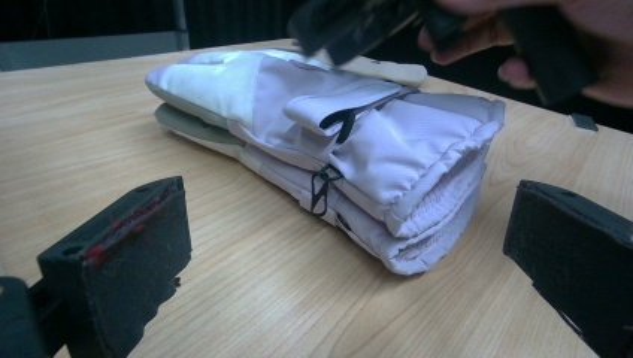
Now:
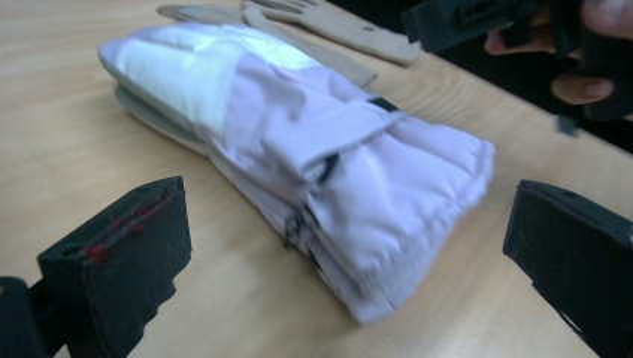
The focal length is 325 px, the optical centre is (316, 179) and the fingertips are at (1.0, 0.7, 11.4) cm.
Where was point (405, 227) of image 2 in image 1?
[423, 160]
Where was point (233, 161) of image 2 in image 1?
[262, 144]
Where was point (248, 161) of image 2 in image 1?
[276, 141]
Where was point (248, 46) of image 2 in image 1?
[270, 57]
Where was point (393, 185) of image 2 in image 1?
[408, 134]
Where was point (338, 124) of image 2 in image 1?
[351, 93]
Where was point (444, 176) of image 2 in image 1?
[456, 123]
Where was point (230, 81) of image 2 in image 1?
[256, 78]
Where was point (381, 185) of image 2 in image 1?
[397, 135]
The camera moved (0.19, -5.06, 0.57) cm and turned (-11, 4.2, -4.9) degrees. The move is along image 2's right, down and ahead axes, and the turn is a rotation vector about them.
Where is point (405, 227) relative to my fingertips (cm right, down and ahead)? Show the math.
Match in image 1: (423, 160)
Lens distortion: small
Corrected for the turn = (423, 160) rotated by (11, -4.2, 4.9) degrees = (404, 105)
Parallax in y = 105 - 227 = -122 px
Pixels from centre = 105 - 179 = -74 px
Depth = (focal length × move down - pixels from centre × move ahead) / parallax = (325 × (-5.06) - (-74) × 0.57) / (-122) = (-1644.5 - (-42.18)) / (-122) = -1602.32 / (-122) = 13.1 cm
Right of the camera = (x - centre x) × depth / focal length = (405 - 316) × 13.1 / 325 = 3.6 cm
Down from the camera = (y - centre y) × depth / focal length = (227 - 179) × 13.1 / 325 = 1.9 cm
Offset = (right, down, depth) - fingertips = (3.6, 1.9, 13.1) - (1.0, 0.7, 11.4) = (2.6, 1.2, 1.7) cm
Between the fingers? maybe
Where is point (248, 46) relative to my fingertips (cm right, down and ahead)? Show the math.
Match in image 1: (270, 57)
Lens distortion: small
Corrected for the turn = (270, 57) rotated by (11, -4.2, 4.9) degrees = (254, -28)
Parallax in y = -28 - 46 = -74 px
Pixels from centre = -28 - 179 = -207 px
Depth = (focal length × move down - pixels from centre × move ahead) / parallax = (325 × (-5.06) - (-207) × 0.57) / (-74) = (-1644.5 - (-117.99)) / (-74) = -1526.51 / (-74) = 20.6 cm
Right of the camera = (x - centre x) × depth / focal length = (248 - 316) × 20.6 / 325 = -4.3 cm
Down from the camera = (y - centre y) × depth / focal length = (46 - 179) × 20.6 / 325 = -8.4 cm
Offset = (right, down, depth) - fingertips = (-4.3, -8.4, 20.6) - (1.0, 0.7, 11.4) = (-5.3, -9.1, 9.2) cm
Between the fingers? no
